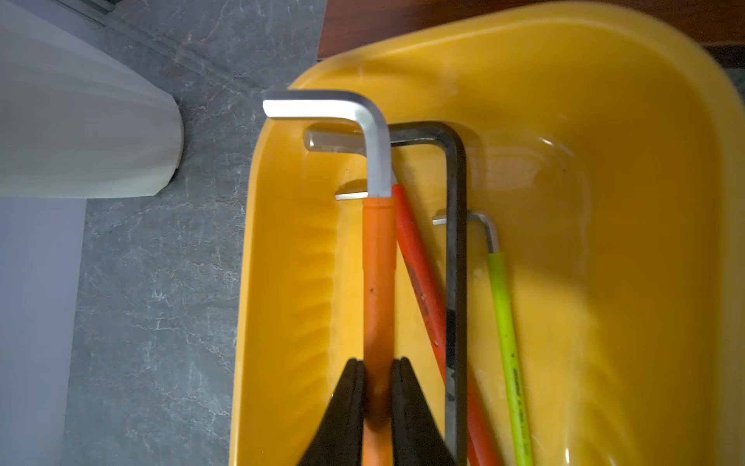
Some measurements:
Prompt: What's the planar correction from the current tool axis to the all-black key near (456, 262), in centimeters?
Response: right: 3.8 and up: 2.0

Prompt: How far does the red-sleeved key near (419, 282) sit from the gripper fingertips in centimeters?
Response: 5.5

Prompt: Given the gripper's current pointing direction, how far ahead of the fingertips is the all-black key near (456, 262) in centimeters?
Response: 4.1

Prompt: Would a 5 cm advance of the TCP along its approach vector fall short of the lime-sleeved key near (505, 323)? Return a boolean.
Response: false

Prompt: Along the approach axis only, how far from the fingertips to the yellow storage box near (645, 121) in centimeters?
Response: 2.6

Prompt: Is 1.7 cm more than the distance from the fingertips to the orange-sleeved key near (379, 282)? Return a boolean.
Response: false

